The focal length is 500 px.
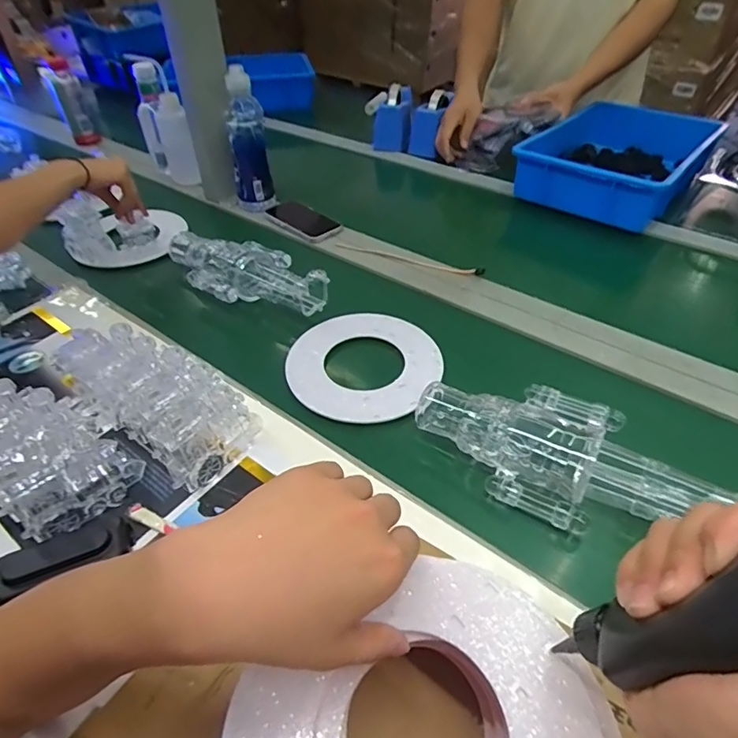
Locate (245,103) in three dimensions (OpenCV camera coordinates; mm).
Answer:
(-203, -437, 818)

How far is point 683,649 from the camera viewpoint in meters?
0.190

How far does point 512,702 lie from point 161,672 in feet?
0.870

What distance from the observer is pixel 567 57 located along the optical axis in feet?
3.664

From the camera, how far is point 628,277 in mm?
1059

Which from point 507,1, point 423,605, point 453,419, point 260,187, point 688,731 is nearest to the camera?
point 688,731

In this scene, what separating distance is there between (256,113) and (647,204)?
0.686 meters

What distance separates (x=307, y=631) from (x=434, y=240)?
1.269 meters

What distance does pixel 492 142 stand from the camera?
1032mm

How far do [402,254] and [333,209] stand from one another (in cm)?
66.7

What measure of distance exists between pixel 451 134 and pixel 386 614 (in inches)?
40.47

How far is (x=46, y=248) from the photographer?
928mm

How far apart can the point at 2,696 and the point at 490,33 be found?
1326mm

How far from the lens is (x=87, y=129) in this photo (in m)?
1.265

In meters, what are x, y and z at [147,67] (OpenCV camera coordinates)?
(-0.435, -0.593, 0.978)

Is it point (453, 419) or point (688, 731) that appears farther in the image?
point (453, 419)

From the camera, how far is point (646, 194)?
834mm

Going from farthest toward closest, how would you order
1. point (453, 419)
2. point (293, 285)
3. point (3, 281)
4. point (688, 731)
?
point (3, 281), point (293, 285), point (453, 419), point (688, 731)

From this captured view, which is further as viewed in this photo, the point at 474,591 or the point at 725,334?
the point at 725,334

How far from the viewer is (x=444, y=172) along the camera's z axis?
1.065 m

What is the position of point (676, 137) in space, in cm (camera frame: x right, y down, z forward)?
(68.0, -51.1, 109.8)

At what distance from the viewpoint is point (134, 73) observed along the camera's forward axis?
957 mm

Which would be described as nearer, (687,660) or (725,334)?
(687,660)
